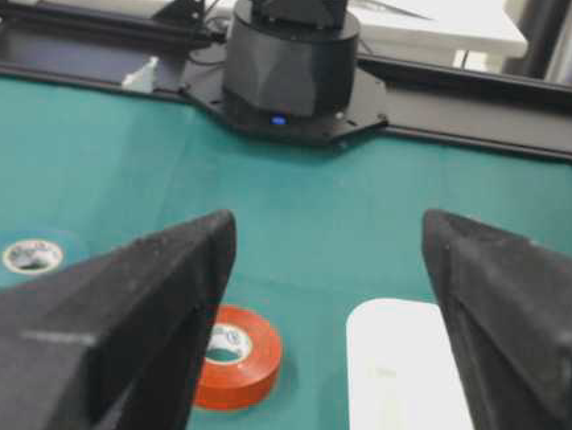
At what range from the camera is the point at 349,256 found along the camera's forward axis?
65.9cm

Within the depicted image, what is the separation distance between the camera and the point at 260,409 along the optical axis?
0.512m

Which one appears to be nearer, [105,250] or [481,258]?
[481,258]

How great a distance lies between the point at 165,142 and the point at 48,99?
124 mm

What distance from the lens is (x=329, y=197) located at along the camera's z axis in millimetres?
729

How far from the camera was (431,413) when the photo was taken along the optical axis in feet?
1.716

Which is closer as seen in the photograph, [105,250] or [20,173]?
[105,250]

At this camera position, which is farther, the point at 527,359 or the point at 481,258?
the point at 481,258

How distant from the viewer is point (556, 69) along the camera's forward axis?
2.820 meters

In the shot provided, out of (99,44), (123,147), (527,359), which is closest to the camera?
(527,359)

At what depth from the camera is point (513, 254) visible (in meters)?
0.116

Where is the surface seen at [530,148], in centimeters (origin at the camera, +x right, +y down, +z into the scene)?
(24.9, -6.7, 86.5)

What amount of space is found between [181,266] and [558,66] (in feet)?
9.487

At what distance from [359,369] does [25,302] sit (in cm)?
40.3

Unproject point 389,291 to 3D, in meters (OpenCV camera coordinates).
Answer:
(0.076, 0.056, 0.628)

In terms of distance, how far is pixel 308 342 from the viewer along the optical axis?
0.568m

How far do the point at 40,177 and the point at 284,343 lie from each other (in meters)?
0.257

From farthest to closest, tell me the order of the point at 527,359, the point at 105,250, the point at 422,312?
the point at 105,250
the point at 422,312
the point at 527,359

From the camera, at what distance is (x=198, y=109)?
2.736 feet

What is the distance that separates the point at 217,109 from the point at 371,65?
0.245 meters

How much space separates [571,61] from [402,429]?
8.256 ft

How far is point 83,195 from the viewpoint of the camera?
677mm

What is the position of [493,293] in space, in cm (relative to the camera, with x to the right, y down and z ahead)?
(2.7, 1.0, 11.0)
